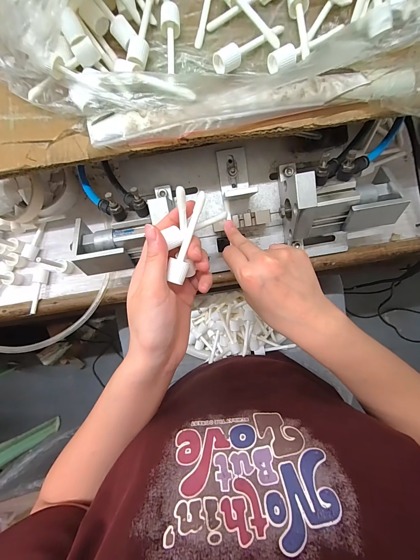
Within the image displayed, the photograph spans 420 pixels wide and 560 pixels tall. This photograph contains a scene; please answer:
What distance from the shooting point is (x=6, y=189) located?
1.165 ft

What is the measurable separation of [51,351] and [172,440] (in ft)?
3.223

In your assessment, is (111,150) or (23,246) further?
(23,246)

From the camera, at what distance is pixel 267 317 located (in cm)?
25.1

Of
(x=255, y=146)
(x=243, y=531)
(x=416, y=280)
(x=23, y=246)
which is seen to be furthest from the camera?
(x=416, y=280)

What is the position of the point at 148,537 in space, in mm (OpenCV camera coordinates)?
(-37, 155, 157)

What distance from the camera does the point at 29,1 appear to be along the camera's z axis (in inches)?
7.57

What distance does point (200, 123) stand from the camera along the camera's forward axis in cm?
23.8

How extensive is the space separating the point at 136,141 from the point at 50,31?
0.320 feet

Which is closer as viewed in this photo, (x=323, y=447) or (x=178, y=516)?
(x=178, y=516)

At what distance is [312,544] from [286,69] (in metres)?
0.358

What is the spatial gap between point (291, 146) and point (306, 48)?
9.8 centimetres

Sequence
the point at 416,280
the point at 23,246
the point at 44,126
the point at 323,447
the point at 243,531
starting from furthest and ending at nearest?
the point at 416,280 → the point at 23,246 → the point at 44,126 → the point at 323,447 → the point at 243,531

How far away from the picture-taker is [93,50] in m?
0.244

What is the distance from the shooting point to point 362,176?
367mm

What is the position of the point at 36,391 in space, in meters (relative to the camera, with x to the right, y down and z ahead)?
(-0.764, 0.489, 1.148)

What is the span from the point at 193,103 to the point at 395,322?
121.0 cm

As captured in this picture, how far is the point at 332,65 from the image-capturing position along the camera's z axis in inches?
9.47

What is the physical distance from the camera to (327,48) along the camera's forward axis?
0.243m

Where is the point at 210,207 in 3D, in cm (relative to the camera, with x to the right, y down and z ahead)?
(0.1, -9.5, 34.2)

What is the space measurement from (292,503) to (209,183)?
0.321m

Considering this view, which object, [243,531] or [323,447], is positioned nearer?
[243,531]

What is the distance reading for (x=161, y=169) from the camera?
34.0 cm
